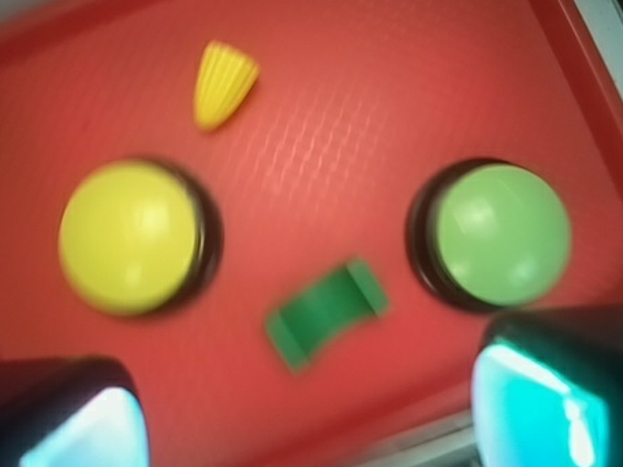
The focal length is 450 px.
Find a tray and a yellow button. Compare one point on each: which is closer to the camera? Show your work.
Tray: pixel (410, 23), depth ≈ 26.8 cm
Yellow button: pixel (131, 220), depth ≈ 22.4 cm
Comparison: 22.4 < 26.8
Closer: yellow button
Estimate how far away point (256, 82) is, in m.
0.26
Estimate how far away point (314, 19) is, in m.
0.27
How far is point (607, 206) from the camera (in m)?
0.26
